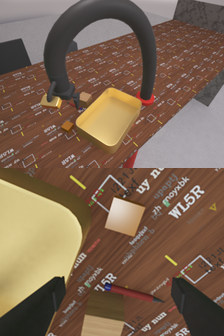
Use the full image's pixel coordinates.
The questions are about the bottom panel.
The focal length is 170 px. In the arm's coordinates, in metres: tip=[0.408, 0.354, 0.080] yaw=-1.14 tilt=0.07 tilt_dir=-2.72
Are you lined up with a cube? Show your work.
Cube: at (103, 319)
Where the gripper would land: (118, 231)
Gap right in the picture: about -0.018 m
Gap up in the picture: about -0.096 m
Picture right, in the arm's axes = (cos(yaw), sin(yaw)) = (cos(-1.14), sin(-1.14)) = (0.418, -0.909)
Picture up, in the arm's axes = (-sin(yaw), cos(yaw)) = (0.909, 0.418)
Move = gap right * picture right + gap up * picture up = -0.018 * (0.418, -0.909) + (-0.096) * (0.909, 0.418) = (-0.095, -0.024) m
Target = tip + move = (0.408, 0.354) + (-0.095, -0.024) = (0.313, 0.330) m
Distance to move = sqrt((-0.095)^2 + (-0.024)^2) = 0.098 m
Lined up (within 0.02 m)? 0.098 >= 0.02, so no
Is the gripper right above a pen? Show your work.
Pen: at (131, 293)
Where the gripper would land: (118, 231)
Gap right in the picture: about 0.019 m
Gap up in the picture: about -0.089 m
Picture right, in the arm's axes = (cos(yaw), sin(yaw)) = (cos(-1.14), sin(-1.14)) = (0.418, -0.909)
Picture up, in the arm's axes = (-sin(yaw), cos(yaw)) = (0.909, 0.418)
Move = gap right * picture right + gap up * picture up = 0.019 * (0.418, -0.909) + (-0.089) * (0.909, 0.418) = (-0.073, -0.054) m
Target = tip + move = (0.408, 0.354) + (-0.073, -0.054) = (0.335, 0.300) m
Distance to move = sqrt((-0.073)^2 + (-0.054)^2) = 0.091 m
Lined up (within 0.02 m)? 0.091 >= 0.02, so no
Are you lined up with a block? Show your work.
Block: at (125, 215)
Where the gripper would land: (118, 231)
Gap right in the picture: about 0.007 m
Gap up in the picture: about 0.025 m
Picture right, in the arm's axes = (cos(yaw), sin(yaw)) = (cos(-1.14), sin(-1.14)) = (0.418, -0.909)
Picture up, in the arm's axes = (-sin(yaw), cos(yaw)) = (0.909, 0.418)
Move = gap right * picture right + gap up * picture up = 0.007 * (0.418, -0.909) + 0.025 * (0.909, 0.418) = (0.026, 0.004) m
Target = tip + move = (0.408, 0.354) + (0.026, 0.004) = (0.434, 0.358) m
Distance to move = sqrt(0.026^2 + 0.004^2) = 0.026 m
Lined up (within 0.02 m)? 0.026 >= 0.02, so no
